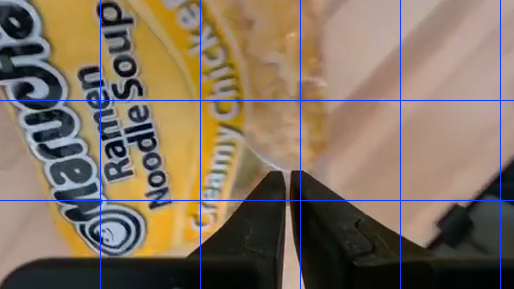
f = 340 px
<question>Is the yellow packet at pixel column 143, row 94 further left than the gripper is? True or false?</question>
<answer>true</answer>
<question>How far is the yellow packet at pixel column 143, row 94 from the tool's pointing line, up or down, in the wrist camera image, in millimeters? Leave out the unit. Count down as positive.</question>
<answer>-31</answer>
